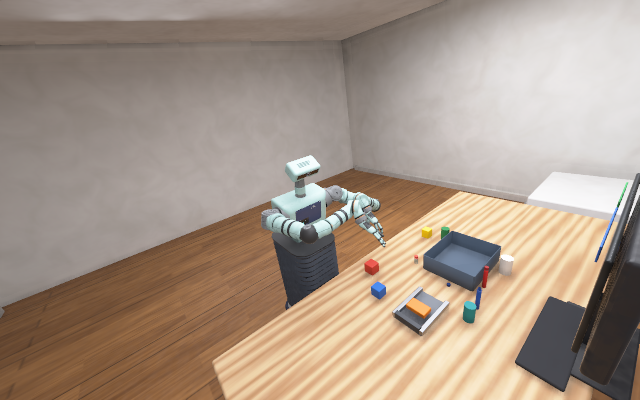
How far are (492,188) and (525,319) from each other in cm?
317.9

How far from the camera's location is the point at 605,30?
2.362 meters

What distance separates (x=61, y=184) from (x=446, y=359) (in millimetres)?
4122

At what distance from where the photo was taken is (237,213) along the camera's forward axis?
4.335m

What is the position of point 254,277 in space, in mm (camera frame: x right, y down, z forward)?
(-712, 843, 2683)

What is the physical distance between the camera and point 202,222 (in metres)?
4.004

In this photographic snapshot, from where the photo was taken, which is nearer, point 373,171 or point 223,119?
point 223,119

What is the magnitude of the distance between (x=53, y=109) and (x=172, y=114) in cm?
115.4

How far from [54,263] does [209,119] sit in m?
2.647

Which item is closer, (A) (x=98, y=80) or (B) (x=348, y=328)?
(B) (x=348, y=328)

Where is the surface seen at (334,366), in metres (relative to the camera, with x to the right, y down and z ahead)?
(0.056, 0.644, 0.954)

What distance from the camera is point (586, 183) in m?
2.400

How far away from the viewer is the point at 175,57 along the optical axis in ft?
10.808

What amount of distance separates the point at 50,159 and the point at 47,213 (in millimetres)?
639

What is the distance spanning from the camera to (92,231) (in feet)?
10.449

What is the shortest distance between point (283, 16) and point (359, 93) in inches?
92.97

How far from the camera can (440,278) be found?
1287mm

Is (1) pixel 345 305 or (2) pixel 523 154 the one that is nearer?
(1) pixel 345 305

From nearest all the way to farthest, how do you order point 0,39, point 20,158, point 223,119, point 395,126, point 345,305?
point 345,305 < point 0,39 < point 20,158 < point 223,119 < point 395,126

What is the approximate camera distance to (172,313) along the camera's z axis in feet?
7.771

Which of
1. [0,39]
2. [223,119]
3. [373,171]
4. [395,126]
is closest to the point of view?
[0,39]

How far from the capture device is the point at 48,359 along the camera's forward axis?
6.851 ft

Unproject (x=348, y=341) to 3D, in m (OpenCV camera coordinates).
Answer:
(0.120, 0.597, 1.040)
